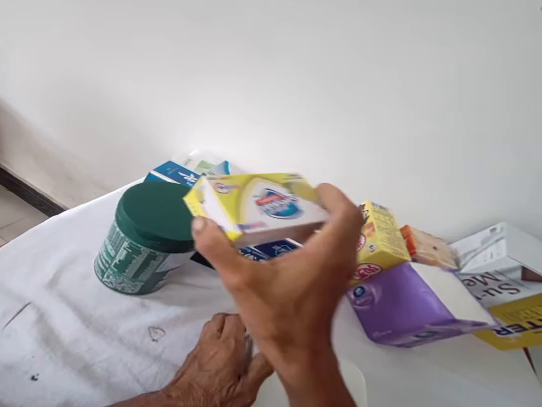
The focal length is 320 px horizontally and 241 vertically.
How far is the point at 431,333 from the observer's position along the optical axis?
1.598 ft

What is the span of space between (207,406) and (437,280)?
0.35 meters

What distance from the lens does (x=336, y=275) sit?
0.22m

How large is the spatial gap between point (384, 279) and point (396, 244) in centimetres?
6.7

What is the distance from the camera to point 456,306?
459 millimetres

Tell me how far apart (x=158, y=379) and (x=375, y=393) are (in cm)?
25.3

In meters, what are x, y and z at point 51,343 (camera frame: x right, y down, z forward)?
(-0.203, 0.178, 0.254)

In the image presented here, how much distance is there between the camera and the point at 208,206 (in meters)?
0.22

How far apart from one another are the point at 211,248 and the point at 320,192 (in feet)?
0.36

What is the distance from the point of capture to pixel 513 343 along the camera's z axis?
647mm

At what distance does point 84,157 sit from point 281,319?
89.6 centimetres

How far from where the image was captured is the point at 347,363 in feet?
1.34

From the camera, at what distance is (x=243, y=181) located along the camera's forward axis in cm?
23.8

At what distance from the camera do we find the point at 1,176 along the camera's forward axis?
1059mm

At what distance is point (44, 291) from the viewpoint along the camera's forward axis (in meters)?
0.29

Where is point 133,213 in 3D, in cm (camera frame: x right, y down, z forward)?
(-11.7, 1.1, 26.2)

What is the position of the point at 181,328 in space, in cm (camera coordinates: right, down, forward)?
(-9.9, 19.0, 35.2)
